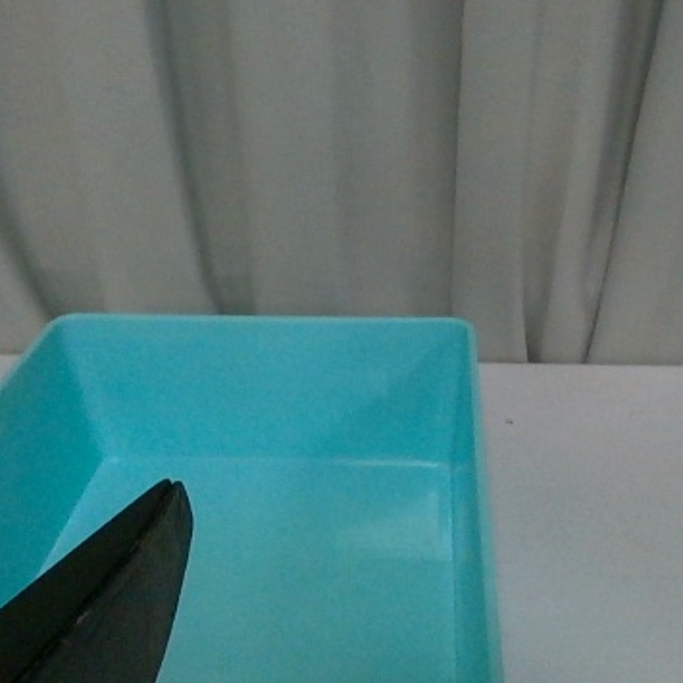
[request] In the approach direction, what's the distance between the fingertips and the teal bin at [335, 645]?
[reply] 0.166 m from the fingertips.
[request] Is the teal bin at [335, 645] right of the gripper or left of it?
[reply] Easy: left.
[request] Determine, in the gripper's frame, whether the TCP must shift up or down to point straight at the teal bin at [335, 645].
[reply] It's down.
